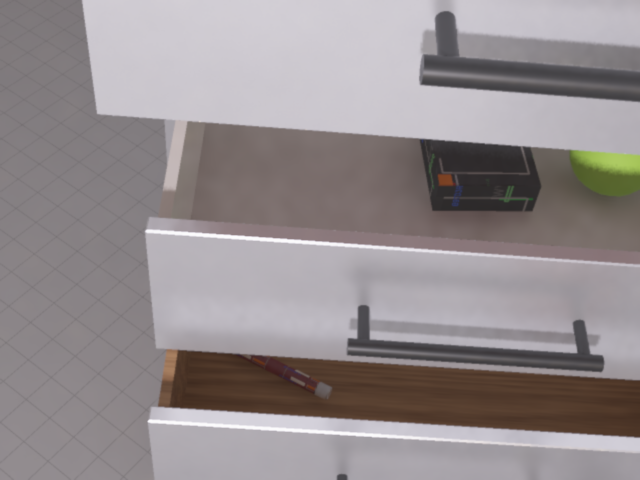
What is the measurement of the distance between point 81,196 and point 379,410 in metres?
0.368

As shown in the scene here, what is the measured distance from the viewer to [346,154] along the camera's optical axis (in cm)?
79.7

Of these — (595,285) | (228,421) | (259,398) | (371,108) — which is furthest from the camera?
(259,398)

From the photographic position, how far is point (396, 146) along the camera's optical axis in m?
0.808

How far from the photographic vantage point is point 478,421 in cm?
80.5

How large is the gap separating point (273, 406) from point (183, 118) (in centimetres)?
43.6

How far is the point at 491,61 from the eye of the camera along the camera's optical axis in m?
0.342

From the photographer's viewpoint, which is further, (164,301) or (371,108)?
(164,301)

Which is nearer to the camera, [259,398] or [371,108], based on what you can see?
[371,108]

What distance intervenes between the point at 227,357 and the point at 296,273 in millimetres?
252

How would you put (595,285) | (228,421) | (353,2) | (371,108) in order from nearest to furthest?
(353,2)
(371,108)
(595,285)
(228,421)

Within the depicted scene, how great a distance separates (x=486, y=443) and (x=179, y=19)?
0.398m

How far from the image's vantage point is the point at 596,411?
0.820 m

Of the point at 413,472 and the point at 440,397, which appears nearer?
the point at 413,472

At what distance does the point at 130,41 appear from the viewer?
376 millimetres

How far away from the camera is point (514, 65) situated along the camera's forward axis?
341 mm

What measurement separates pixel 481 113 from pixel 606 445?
34.8 cm

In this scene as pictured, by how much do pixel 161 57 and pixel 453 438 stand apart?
374mm

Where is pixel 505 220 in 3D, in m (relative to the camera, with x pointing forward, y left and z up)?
(0.763, -0.145, 0.015)

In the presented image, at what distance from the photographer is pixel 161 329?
2.122 ft

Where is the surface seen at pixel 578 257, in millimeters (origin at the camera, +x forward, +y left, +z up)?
(583, -154, -10)

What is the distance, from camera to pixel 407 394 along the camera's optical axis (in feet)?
2.680

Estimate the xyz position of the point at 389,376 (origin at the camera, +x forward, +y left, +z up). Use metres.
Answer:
(0.827, -0.059, -0.116)
